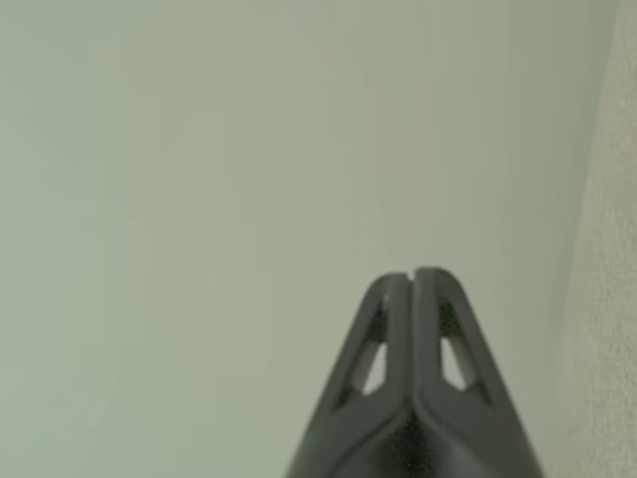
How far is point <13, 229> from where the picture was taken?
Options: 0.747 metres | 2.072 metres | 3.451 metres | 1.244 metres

0.747 metres

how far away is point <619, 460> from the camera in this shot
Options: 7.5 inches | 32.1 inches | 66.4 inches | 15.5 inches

15.5 inches

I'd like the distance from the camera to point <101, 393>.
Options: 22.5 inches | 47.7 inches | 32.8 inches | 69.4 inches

32.8 inches

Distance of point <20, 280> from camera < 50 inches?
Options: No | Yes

Yes

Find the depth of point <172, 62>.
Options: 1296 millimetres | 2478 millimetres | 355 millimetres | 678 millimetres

678 millimetres

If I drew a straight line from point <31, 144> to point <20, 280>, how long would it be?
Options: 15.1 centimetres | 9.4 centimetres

15.1 centimetres

